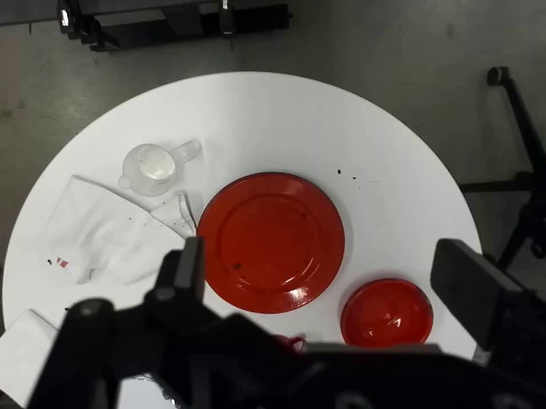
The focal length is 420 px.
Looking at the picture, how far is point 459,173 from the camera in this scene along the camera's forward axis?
156.8 centimetres

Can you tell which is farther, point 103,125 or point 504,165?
point 504,165

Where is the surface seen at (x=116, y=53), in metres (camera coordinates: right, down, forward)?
(-0.521, -0.502, 1.352)

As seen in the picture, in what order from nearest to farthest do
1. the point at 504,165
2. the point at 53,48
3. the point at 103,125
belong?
1. the point at 103,125
2. the point at 53,48
3. the point at 504,165

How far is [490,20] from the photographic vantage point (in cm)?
143.8

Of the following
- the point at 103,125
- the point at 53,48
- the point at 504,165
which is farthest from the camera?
the point at 504,165

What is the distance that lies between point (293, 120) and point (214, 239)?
0.244 metres

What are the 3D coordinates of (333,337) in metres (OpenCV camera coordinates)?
(0.114, 0.253, 0.805)

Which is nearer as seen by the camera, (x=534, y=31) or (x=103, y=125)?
(x=103, y=125)

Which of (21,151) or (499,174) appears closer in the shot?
(21,151)

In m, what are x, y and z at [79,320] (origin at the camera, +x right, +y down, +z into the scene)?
(-0.047, 0.028, 0.098)

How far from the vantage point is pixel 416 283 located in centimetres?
79.6

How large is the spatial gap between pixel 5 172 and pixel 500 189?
5.677ft

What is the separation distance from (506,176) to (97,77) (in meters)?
1.485

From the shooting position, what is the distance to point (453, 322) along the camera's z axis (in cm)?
83.1

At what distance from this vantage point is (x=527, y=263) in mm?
1647

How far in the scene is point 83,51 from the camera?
1.342 metres

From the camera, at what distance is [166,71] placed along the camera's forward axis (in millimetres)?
1378

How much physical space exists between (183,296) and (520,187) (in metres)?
1.618

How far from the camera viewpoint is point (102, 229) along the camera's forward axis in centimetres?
72.9

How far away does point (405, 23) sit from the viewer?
1.414 m

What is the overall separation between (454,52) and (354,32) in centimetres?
34.7

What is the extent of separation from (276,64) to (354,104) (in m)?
0.771
